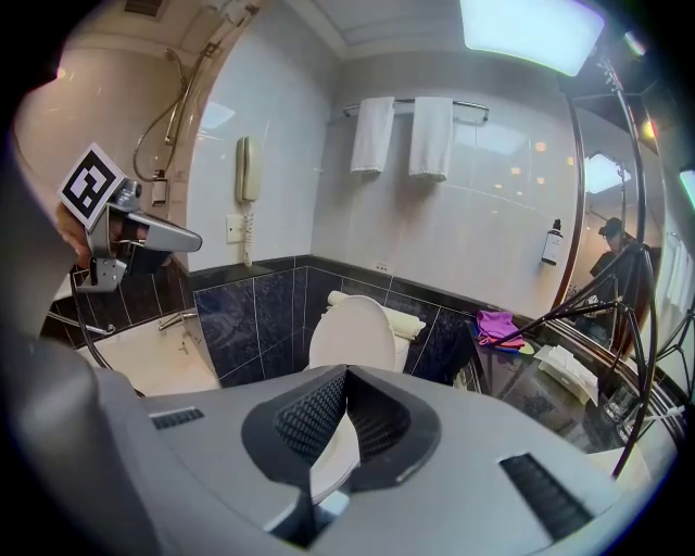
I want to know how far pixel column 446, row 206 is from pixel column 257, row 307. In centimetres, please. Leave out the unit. 87.1
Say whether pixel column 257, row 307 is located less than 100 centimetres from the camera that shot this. Yes.
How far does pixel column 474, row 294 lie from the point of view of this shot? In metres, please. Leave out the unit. 0.550
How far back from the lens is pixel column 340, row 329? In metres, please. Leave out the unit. 0.617
